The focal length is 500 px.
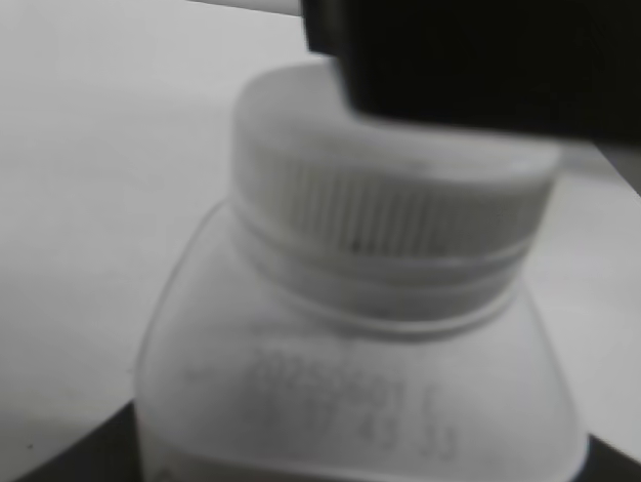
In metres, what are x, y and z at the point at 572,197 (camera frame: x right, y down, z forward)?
(0.160, -0.028, 0.320)

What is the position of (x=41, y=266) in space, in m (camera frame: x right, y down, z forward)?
(-0.118, 0.010, 0.215)

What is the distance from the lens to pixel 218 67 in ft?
1.396

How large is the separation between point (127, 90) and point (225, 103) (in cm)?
7.1

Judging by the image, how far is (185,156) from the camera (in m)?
0.302

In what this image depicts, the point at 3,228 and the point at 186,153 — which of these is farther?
the point at 186,153

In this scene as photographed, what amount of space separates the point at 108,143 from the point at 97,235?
91 mm

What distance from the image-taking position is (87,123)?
318mm

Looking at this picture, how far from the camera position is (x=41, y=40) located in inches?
16.57

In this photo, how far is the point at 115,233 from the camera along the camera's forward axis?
238 millimetres

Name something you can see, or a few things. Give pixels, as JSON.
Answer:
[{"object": "bottle", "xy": [361, 405]}]

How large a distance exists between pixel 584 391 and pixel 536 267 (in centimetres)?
7.4

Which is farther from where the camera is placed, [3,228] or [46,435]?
[3,228]

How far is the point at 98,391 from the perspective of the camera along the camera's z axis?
173mm

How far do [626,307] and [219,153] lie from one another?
0.234 metres

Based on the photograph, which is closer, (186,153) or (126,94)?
(186,153)

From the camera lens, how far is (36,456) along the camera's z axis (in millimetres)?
153

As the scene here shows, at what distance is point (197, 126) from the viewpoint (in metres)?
0.334
